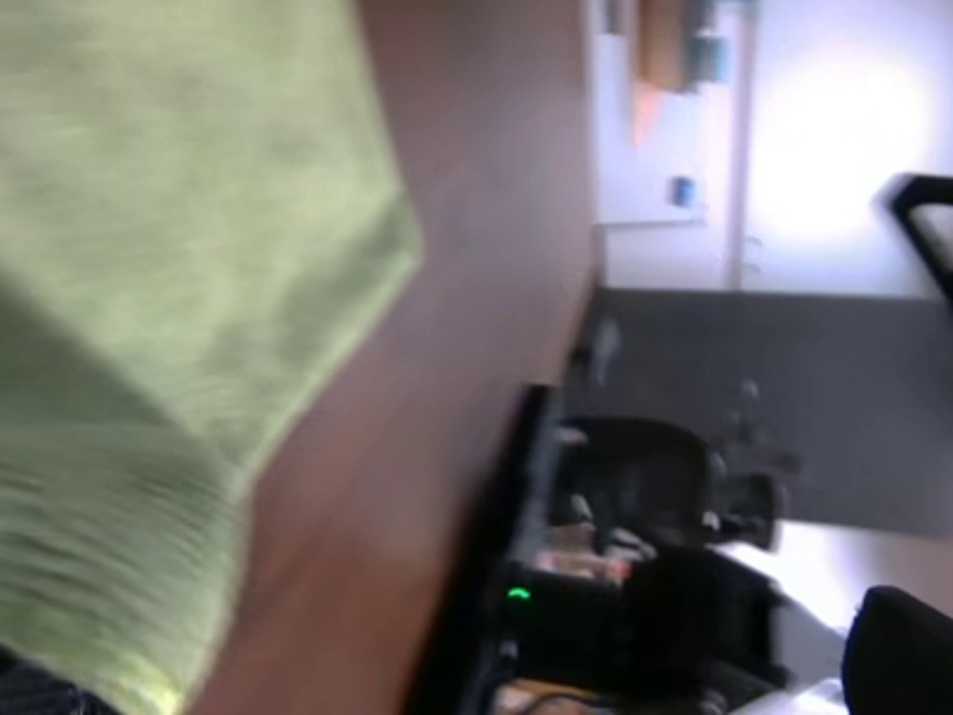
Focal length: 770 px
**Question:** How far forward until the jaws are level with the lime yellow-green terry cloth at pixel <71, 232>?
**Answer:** About 8.8 centimeters, forward only.

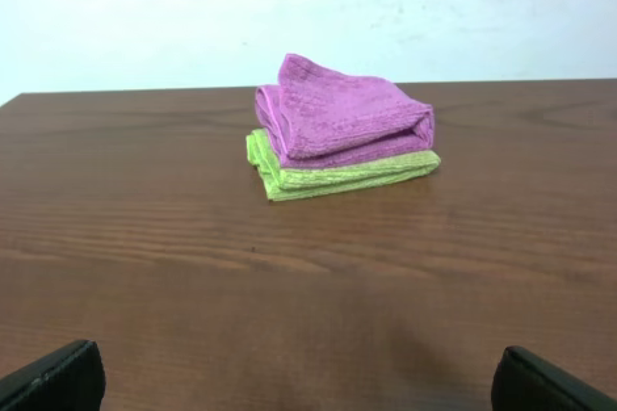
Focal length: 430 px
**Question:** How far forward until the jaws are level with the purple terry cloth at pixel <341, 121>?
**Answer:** About 29.5 centimeters, forward only.

